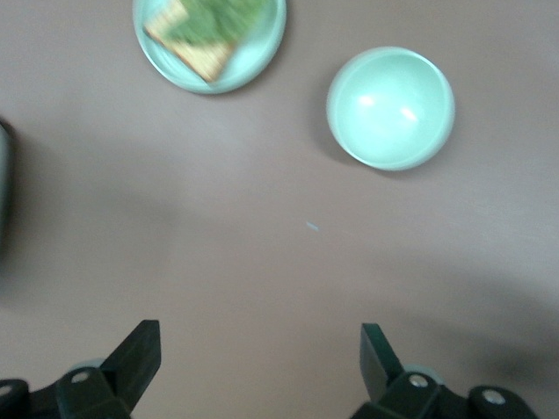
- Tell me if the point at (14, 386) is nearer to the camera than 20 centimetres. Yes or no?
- yes
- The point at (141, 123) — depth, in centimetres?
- 49 centimetres
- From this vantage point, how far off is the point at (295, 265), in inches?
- 19 inches
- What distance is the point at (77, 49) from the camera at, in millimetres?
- 496 millimetres
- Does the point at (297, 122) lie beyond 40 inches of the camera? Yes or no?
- no
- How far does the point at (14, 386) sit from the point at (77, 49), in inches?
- 21 inches
